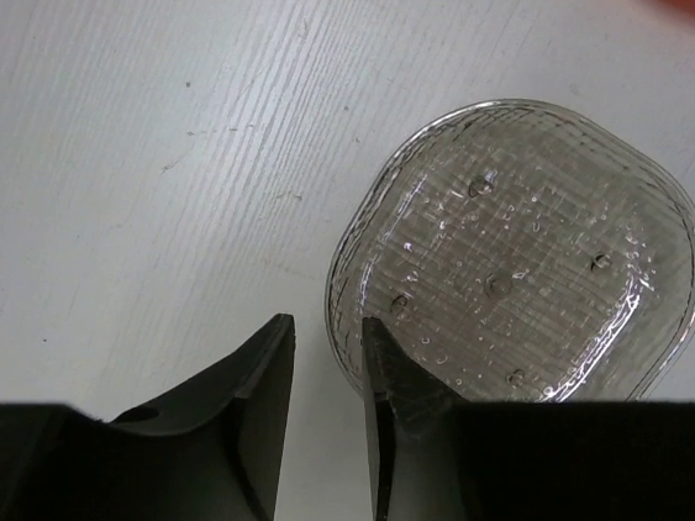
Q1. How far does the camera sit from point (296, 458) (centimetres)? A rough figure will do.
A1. 23

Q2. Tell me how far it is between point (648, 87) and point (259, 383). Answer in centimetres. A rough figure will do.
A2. 20

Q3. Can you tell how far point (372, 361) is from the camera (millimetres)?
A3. 106

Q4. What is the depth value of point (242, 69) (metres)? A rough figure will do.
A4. 0.20

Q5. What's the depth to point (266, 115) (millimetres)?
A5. 208

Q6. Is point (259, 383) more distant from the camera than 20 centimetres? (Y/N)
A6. N

